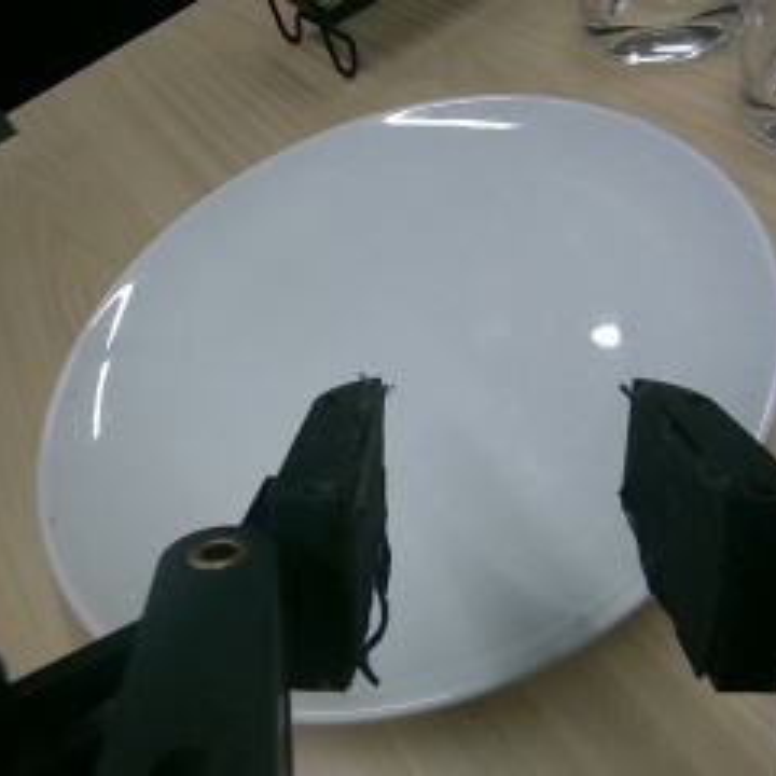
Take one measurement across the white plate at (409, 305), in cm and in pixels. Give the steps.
Real size: about 19.1 cm
Edges: (59, 586), (765, 233)
Size in pixels = sqrt((765 - 59)^2 + (586 - 233)^2) = 789 px
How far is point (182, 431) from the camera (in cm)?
20.6
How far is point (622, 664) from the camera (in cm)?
14.5
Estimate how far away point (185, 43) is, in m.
0.40
